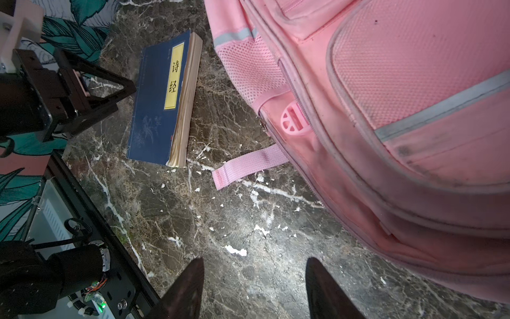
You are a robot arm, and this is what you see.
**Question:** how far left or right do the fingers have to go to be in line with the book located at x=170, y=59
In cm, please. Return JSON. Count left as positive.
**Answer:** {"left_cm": 12.5}

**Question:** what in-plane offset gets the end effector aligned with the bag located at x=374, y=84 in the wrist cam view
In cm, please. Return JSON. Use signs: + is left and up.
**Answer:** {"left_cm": -9.1, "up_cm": 7.8}

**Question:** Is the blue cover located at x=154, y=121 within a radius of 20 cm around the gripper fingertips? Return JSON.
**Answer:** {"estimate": false}

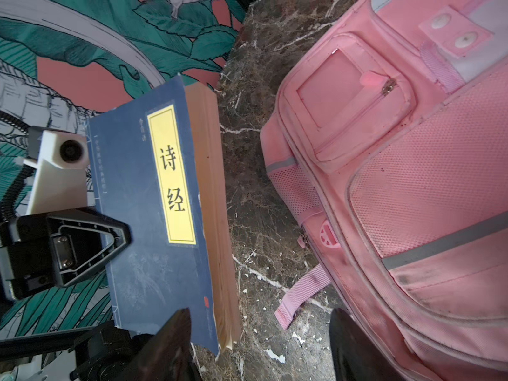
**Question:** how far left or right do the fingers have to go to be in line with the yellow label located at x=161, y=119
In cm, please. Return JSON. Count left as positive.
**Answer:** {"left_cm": 6.7}

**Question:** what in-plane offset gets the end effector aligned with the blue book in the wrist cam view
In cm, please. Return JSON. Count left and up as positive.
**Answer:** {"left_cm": 9.0, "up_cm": 5.2}

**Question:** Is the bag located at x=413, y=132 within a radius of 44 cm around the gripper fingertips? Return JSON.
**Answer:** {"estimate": true}

